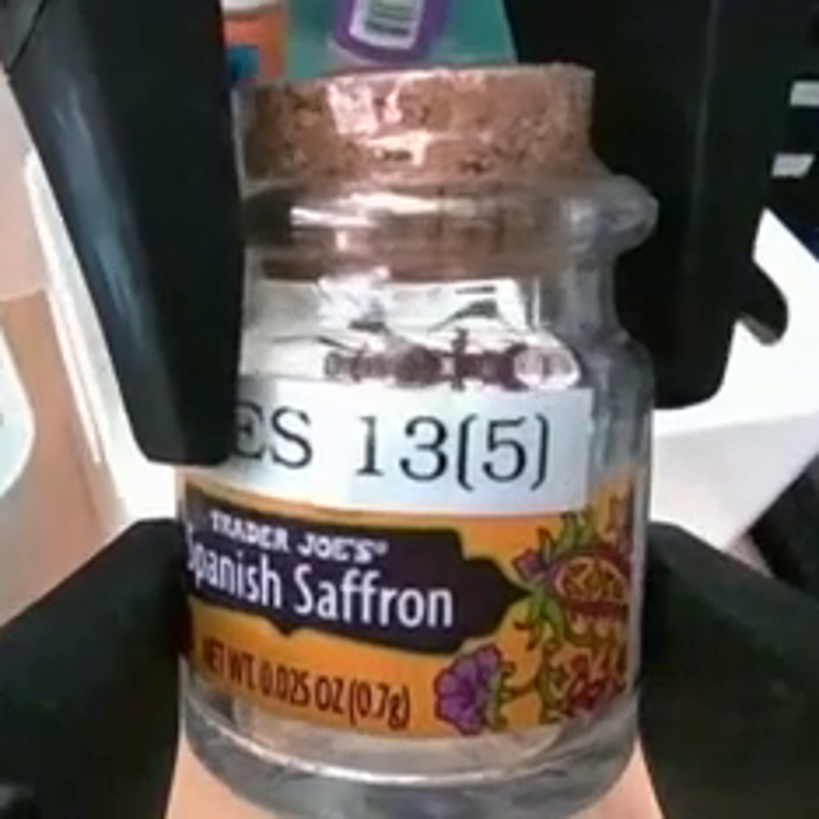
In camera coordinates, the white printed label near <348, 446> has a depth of 0.08 meters.
